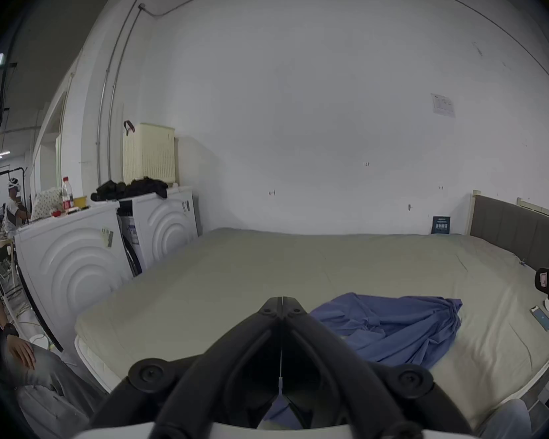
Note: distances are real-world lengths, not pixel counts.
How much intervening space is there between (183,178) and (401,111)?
1746mm

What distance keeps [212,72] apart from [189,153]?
0.71 meters

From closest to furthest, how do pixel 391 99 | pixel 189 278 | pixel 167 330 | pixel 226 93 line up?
pixel 167 330 < pixel 189 278 < pixel 391 99 < pixel 226 93

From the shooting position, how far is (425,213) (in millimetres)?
1065

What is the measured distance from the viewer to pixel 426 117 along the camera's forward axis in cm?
89.9

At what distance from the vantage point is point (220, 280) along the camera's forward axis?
69.6 centimetres

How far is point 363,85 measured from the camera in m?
0.97

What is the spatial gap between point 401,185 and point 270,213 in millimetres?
952

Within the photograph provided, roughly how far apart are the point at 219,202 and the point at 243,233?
352mm

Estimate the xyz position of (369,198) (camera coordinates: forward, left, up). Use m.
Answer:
(1.151, -0.634, 0.144)

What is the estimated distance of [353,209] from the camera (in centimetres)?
119.5

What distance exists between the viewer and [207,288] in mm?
639

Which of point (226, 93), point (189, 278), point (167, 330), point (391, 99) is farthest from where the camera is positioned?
point (226, 93)

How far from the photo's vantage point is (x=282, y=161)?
123.7 cm

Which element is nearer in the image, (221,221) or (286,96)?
(286,96)

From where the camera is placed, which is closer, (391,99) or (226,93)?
(391,99)

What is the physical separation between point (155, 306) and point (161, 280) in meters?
0.17

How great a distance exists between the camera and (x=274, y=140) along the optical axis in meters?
1.21

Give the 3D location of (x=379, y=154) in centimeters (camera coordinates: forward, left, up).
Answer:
(106.5, -68.9, 43.5)

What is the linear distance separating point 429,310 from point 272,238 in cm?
90.9

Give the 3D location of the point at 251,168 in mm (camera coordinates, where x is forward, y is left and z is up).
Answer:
(1300, 165, 362)

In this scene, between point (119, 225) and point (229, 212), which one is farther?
point (229, 212)

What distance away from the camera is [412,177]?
1.04 metres
